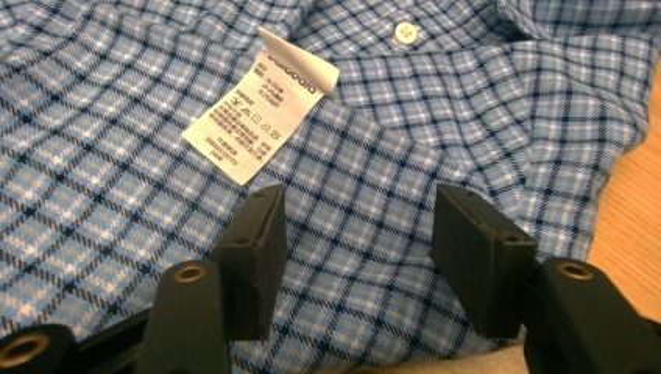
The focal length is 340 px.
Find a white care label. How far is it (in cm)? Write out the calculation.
Pixel: (259, 117)
Endpoints: (216, 164), (299, 52)
Size in the image = sqrt((299 - 216)^2 + (164 - 52)^2) = 139 px
Physical size ≈ 5.4 cm
Distance = focal length * physical size / size in the image = 340 * 5.4 / 139 = 13.2 cm
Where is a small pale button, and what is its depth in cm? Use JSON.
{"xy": [404, 31], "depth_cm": 15.3}
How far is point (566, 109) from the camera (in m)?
0.13
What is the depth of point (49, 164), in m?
0.11
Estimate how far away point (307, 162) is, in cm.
11.9
